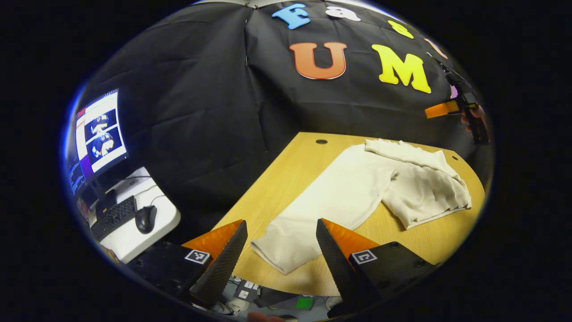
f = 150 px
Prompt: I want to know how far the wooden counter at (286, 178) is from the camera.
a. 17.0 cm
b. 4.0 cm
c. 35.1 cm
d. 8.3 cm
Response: c

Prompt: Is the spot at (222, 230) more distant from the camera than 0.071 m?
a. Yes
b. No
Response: a

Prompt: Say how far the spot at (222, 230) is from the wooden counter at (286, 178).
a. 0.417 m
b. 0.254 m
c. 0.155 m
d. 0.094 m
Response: b

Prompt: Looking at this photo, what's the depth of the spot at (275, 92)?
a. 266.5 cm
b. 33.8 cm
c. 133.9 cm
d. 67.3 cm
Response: d

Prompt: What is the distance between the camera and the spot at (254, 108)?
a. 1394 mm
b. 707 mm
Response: b

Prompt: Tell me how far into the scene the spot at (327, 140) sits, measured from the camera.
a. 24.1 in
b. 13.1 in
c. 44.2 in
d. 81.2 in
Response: a

